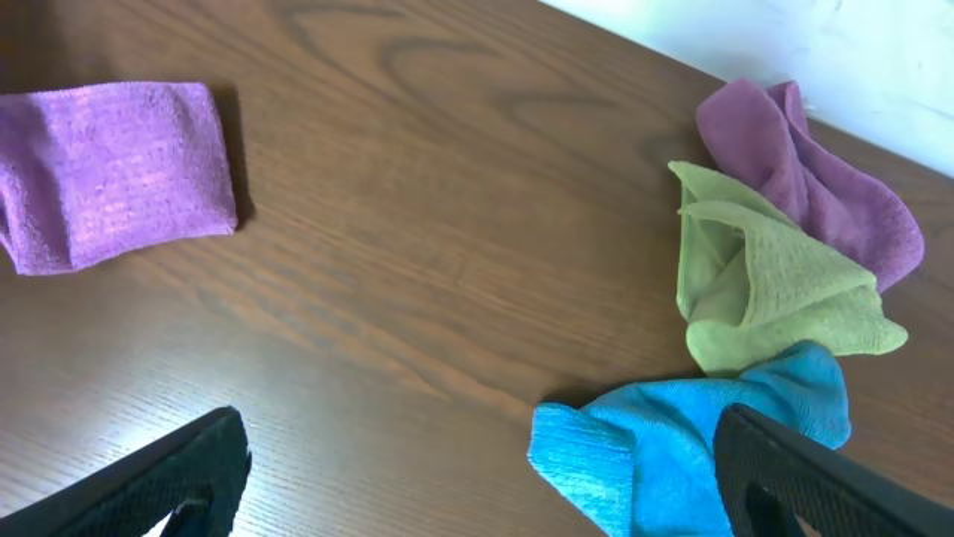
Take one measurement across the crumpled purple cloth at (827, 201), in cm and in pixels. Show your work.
Physical size ≈ 20.9 cm
Opposite edges: (723, 86), (899, 281)
Size in pixels = √((899 − 723)² + (281 − 86)²) = 263 px
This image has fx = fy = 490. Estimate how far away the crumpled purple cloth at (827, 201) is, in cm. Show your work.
Distance = focal length × physical size ÷ size in pixels = 490 × 20.9 ÷ 263 = 38.9 cm
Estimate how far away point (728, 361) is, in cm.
37.8
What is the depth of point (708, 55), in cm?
42.6
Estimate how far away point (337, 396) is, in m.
0.362
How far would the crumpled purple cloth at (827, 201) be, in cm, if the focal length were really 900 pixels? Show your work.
Distance = focal length × physical size ÷ size in pixels = 900 × 20.9 ÷ 263 = 71.5 cm
